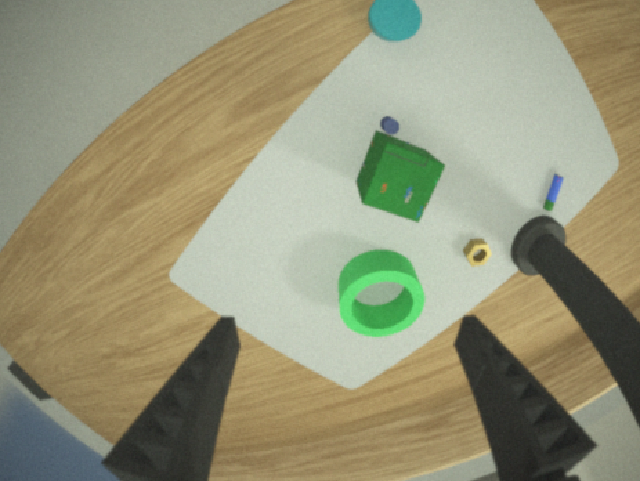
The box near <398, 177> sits 0.283 meters from the camera.
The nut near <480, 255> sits 0.395 meters from the camera.
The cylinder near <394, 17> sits 0.253 meters from the camera.
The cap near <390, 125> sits 0.302 meters from the camera.
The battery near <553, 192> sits 0.342 meters from the camera.
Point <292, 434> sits 0.630 meters from the camera.
